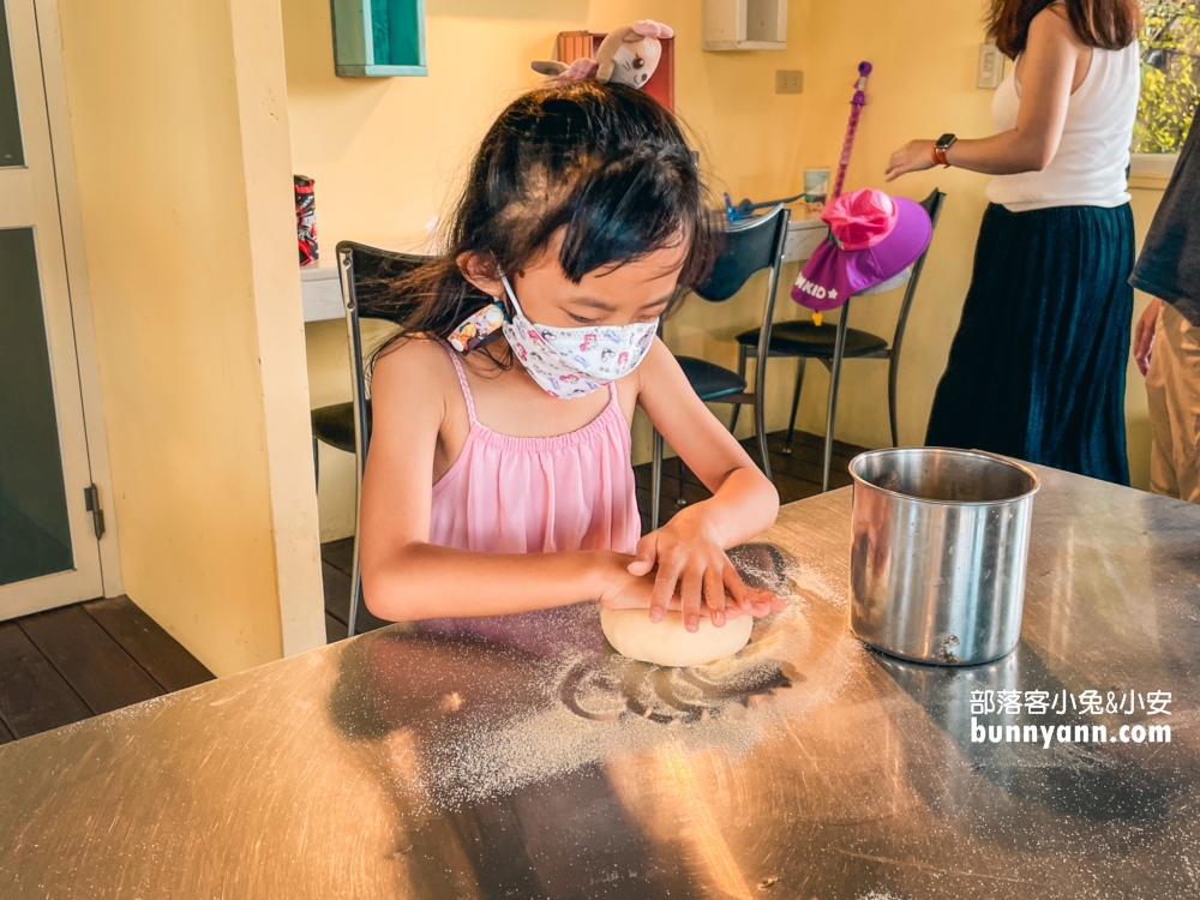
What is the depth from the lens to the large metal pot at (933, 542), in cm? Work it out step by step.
Edges: (944, 448), (944, 664)
Real size across the line of sight ~ 15.4 cm
Size in pixels = 664 - 448 = 216 px
Focal length ~ 1110 px
Depth = focal length * real size / size in pixels = 1110 * 15.4 / 216 = 79.1 cm
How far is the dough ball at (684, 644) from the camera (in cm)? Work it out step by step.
Edges: (601, 629), (750, 637)
Real size across the line of sight ~ 10.9 cm
Size in pixels = sqrt((750 - 601)**2 + (637 - 629)**2) = 149 px
Depth = focal length * real size / size in pixels = 1110 * 10.9 / 149 = 81.2 cm
